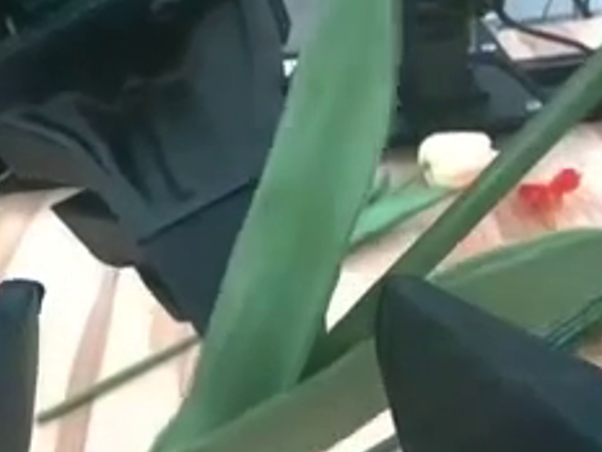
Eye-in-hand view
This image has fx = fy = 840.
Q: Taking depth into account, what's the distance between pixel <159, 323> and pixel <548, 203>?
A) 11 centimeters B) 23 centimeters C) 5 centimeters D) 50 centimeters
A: B)
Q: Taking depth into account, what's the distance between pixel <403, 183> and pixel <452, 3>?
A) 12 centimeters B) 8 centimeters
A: A)
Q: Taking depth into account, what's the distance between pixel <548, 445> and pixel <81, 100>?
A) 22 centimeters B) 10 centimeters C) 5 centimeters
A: B)
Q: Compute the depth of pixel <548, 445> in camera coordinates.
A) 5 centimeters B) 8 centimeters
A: B)
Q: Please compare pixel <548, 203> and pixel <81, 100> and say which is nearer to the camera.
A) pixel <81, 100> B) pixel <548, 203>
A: A)
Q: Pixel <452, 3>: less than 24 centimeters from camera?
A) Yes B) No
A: B)
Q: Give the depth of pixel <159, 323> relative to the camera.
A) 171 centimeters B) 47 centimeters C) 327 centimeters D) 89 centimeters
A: B)
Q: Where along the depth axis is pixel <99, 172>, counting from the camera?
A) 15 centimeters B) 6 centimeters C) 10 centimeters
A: A)
